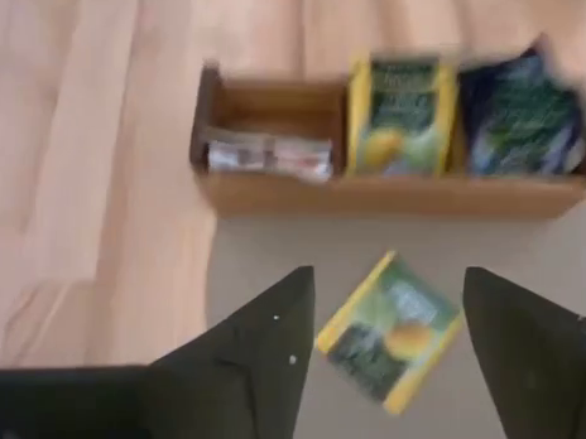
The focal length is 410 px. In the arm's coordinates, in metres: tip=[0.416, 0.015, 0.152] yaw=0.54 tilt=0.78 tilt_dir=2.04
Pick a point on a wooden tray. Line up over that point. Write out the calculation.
Wooden tray: pixel (275, 106)
Where the gripper would land: (352, 349)
Gap right in the picture ≈ -0.056 m
Gap up in the picture ≈ 0.154 m
Picture right, in the arm's axes = (cos(yaw), sin(yaw)) = (cos(0.54), sin(0.54)) = (0.858, 0.514)
Picture up, in the arm's axes = (-sin(yaw), cos(yaw)) = (-0.514, 0.858)
Move = gap right × picture right + gap up × picture up = -0.056 × (0.858, 0.514) + 0.154 × (-0.514, 0.858) = (-0.127, 0.103) m
Goal = tip + move = (0.416, 0.015) + (-0.127, 0.103) = (0.289, 0.118) m
Distance to move = √((-0.127)² + 0.103²) = 0.164 m
Lined up before moving (within 0.02 m)? 0.164 ≥ 0.02, so no
